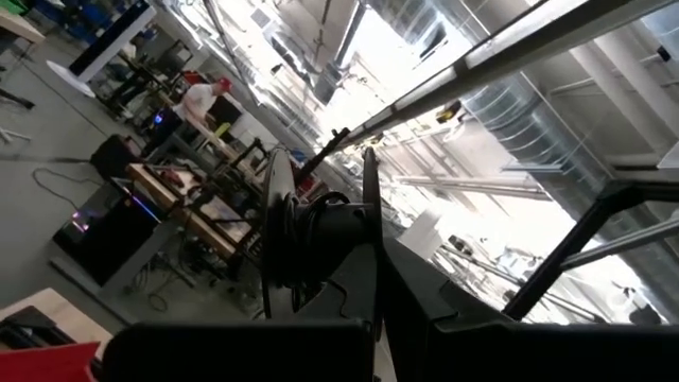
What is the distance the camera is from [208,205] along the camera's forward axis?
230.8cm

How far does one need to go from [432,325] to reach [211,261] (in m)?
3.497

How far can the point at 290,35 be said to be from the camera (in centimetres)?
516.7

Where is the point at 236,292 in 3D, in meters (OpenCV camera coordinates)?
(-1.076, 1.004, 3.491)

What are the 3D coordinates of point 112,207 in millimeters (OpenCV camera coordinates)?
(-1468, 88, 2185)

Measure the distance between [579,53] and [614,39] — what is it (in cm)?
16.8

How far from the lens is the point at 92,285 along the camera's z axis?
6.830ft

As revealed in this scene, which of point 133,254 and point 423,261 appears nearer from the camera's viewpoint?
point 423,261

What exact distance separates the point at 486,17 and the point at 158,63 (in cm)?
461.7

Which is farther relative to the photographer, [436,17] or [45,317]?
[436,17]

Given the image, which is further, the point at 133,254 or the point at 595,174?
the point at 595,174

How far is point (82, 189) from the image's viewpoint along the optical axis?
2929mm

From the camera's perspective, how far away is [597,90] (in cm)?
226.6

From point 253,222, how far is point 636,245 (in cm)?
231.1

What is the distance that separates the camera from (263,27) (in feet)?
16.863

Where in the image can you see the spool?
(308, 229)

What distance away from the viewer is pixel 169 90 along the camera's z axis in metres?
5.021

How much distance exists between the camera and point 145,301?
92.72 inches
